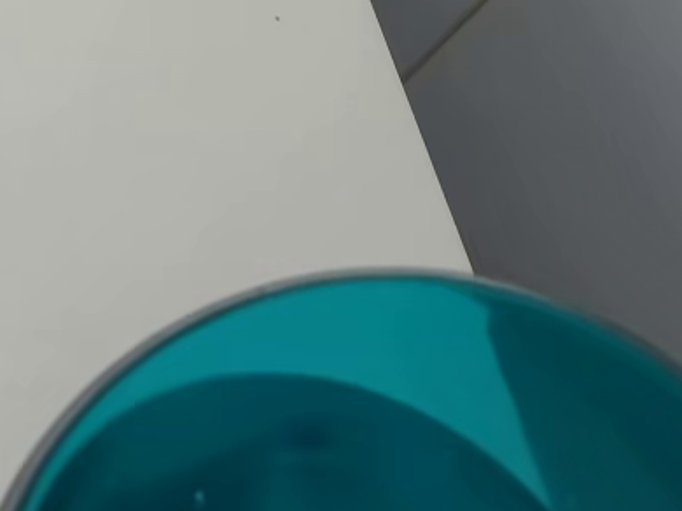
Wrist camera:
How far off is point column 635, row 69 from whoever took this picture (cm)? 44.9
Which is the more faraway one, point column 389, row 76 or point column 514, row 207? point column 514, row 207
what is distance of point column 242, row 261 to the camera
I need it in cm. 30.3
